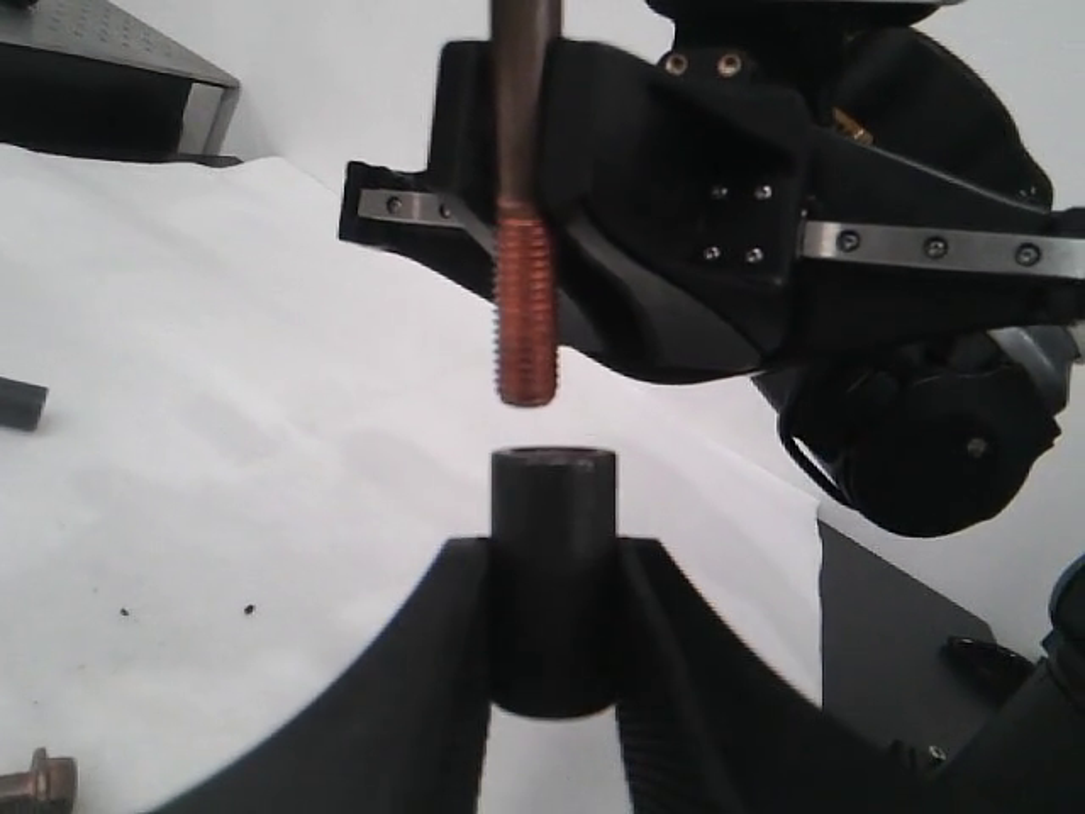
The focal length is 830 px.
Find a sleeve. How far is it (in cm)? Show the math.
Position in the image: (551, 543)
Endpoints: (553, 448), (553, 718)
Size in pixels = 718 - 448 = 270 px
Real size ≈ 3.4 cm
Depth = focal length * real size / size in pixels = 830 * 3.4 / 270 = 10.5 cm
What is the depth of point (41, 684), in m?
0.244
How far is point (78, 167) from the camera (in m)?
0.585
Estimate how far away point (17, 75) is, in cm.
59.6
